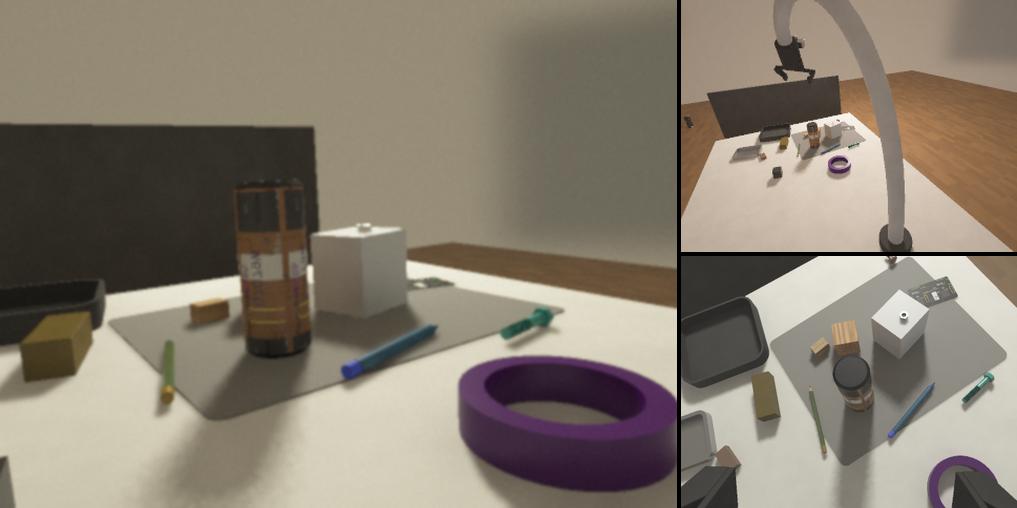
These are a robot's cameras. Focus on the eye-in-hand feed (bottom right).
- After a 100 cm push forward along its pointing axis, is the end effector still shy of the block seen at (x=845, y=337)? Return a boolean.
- false
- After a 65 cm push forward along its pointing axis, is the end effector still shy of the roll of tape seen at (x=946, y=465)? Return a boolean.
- false
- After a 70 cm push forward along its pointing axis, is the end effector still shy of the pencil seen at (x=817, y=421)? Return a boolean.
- false
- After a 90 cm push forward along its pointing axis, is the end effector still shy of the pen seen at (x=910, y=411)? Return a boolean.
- false
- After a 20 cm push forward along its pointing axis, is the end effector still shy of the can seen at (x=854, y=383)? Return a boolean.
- true
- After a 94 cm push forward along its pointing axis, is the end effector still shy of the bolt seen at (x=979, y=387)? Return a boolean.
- false
